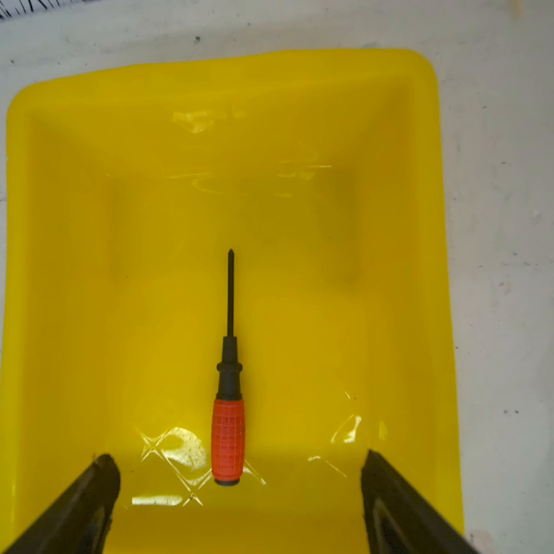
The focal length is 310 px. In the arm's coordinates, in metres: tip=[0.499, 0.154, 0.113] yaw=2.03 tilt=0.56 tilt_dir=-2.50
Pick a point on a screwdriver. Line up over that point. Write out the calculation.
Screwdriver: pixel (229, 432)
Spot straight below the gripper: (253, 392)
Gap right in the picture ≈ -0.012 m
Gap up in the picture ≈ -0.016 m
Picture right, in the arm's axes = (cos(yaw), sin(yaw)) = (cos(2.03), sin(2.03)) = (-0.443, 0.896)
Picture up, in the arm's axes = (-sin(yaw), cos(yaw)) = (-0.896, -0.443)
Move = gap right × picture right + gap up × picture up = -0.012 × (-0.443, 0.896) + (-0.016) × (-0.896, -0.443) = (0.020, -0.004) m
Goal = tip + move = (0.499, 0.154) + (0.020, -0.004) = (0.519, 0.150) m
Length of the move = √(0.020² + (-0.004)²) = 0.02040 m
Lined up before the move (within 0.02 m)? 0.02040 ≥ 0.02, so no
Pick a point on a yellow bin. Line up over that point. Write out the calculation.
Yellow bin: pixel (53, 287)
Spot straight below the gripper: (253, 392)
Gap right in the picture ≈ -0.088 m
Gap up in the picture ≈ 0.056 m
Picture right, in the arm's axes = (cos(yaw), sin(yaw)) = (cos(2.03), sin(2.03)) = (-0.443, 0.896)
Picture up, in the arm's axes = (-sin(yaw), cos(yaw)) = (-0.896, -0.443)
Move = gap right × picture right + gap up × picture up = -0.088 × (-0.443, 0.896) + 0.056 × (-0.896, -0.443) = (-0.011, -0.104) m
Goal = tip + move = (0.499, 0.154) + (-0.011, -0.104) = (0.488, 0.050) m
Length of the move = √((-0.011)² + (-0.104)²) = 0.105 m
Lined up before the move (within 0.02 m)? 0.105 ≥ 0.02, so no
